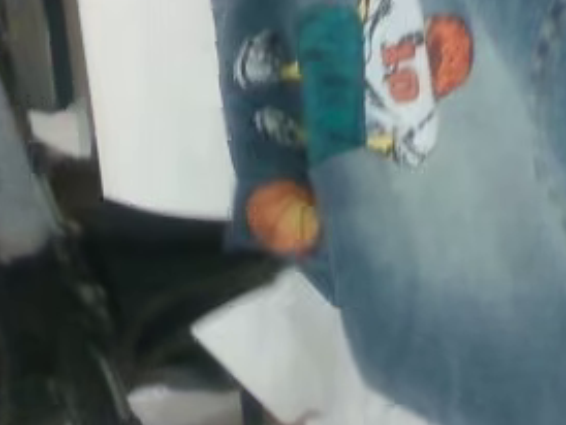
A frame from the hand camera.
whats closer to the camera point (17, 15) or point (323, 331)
point (323, 331)
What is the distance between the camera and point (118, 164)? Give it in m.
0.9
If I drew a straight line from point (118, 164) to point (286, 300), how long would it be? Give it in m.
0.3
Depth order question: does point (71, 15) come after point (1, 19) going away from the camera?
no
